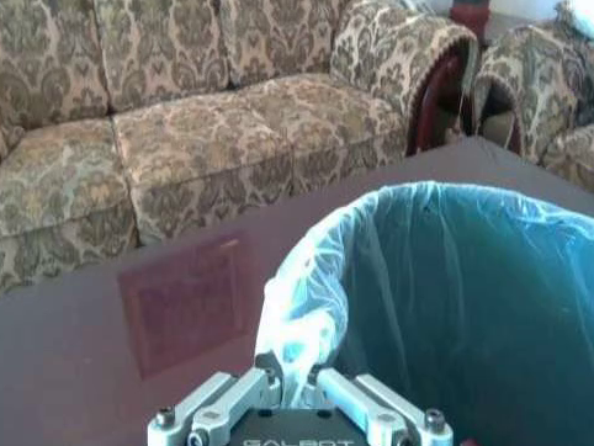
**Question:** which is nearer, point x=472, y=94 or point x=244, y=356
**Answer:** point x=244, y=356

**Question:** From the viewpoint of this shot, is point x=8, y=134 under 7.4 feet away? (yes/no)
**Answer:** yes

**Question:** Please tell me the depth of point x=270, y=113 as seen from the camera.
**Answer:** 5.3 feet

**Question:** Would you say point x=132, y=349 sits under 3 feet away from the camera? (yes/no)
**Answer:** yes

**Question:** Tell me the distance from the camera to point x=582, y=40.
**Answer:** 5.2 feet

**Question:** What's the distance between point x=582, y=40 and point x=472, y=94?
**Answer:** 1.3 feet

**Question:** Is the gap between the camera and point x=207, y=293 smaller than 1 foot? (yes/no)
**Answer:** no

**Question:** Tell me how far it is between point x=244, y=356 and point x=207, y=293.
**Answer:** 0.5 feet

